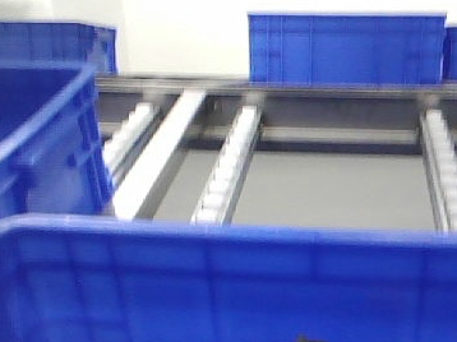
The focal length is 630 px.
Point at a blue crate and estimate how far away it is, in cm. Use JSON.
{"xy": [295, 50], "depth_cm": 140.3}
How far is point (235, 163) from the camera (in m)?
0.869
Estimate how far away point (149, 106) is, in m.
1.047
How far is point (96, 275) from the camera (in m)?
0.426
